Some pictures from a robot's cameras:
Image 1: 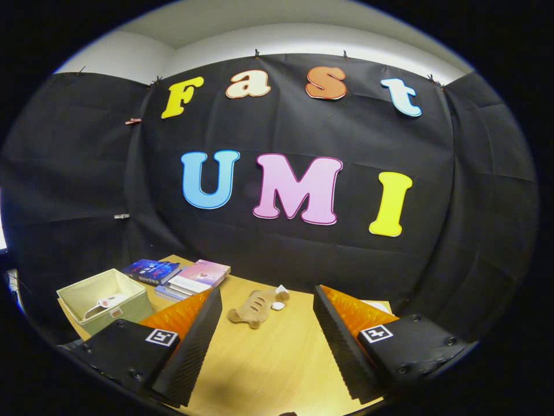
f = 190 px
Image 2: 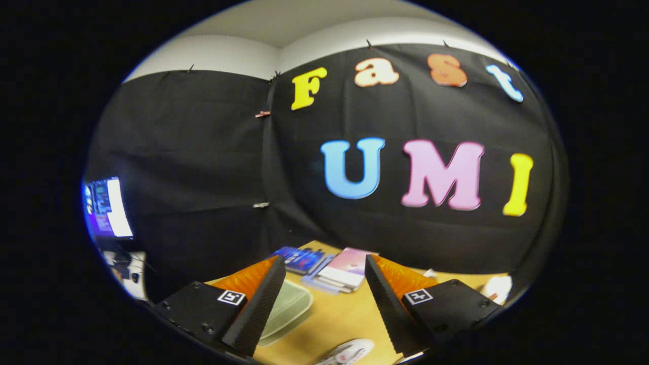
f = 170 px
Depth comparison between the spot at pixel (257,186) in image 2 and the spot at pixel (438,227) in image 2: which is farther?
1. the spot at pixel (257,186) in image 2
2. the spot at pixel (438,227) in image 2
1
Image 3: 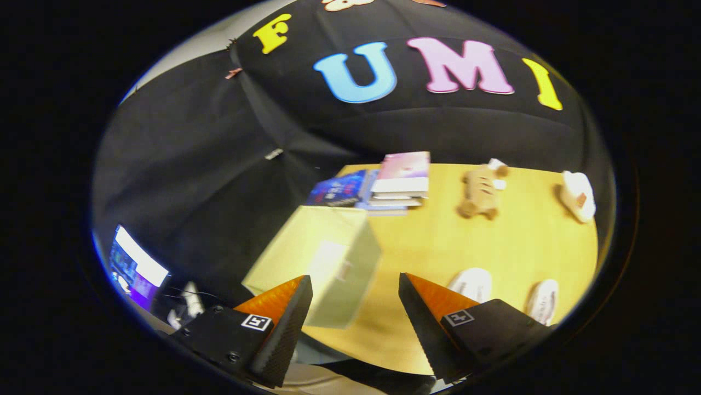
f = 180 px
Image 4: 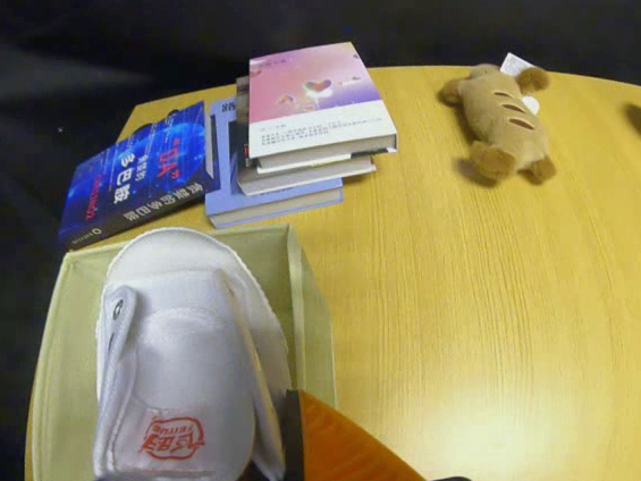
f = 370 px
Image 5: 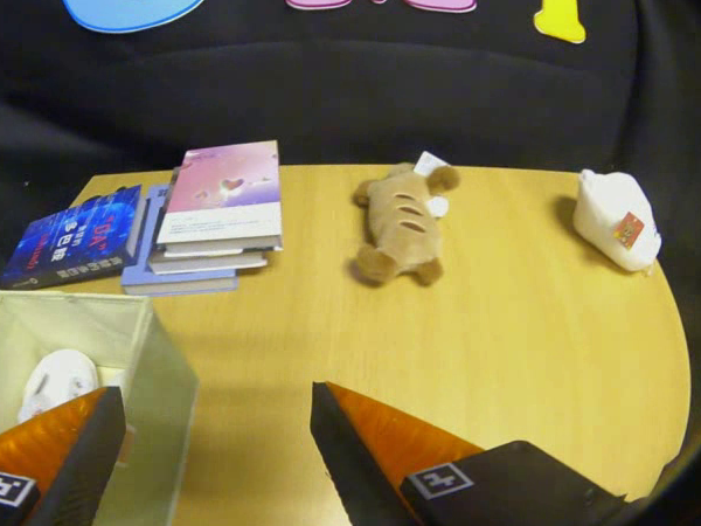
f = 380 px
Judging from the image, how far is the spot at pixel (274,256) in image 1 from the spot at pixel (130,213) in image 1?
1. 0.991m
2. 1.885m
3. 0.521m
1
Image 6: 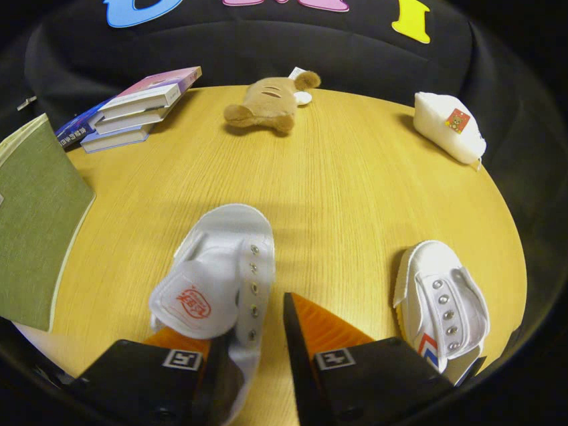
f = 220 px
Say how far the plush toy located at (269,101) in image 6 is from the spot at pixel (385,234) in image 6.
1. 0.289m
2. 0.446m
1
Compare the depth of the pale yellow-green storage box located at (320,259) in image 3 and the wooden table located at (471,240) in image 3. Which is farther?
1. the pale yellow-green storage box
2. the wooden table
1
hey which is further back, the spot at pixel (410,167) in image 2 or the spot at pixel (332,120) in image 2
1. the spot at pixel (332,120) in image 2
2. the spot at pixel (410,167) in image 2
1
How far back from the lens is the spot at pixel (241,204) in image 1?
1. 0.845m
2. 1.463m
1
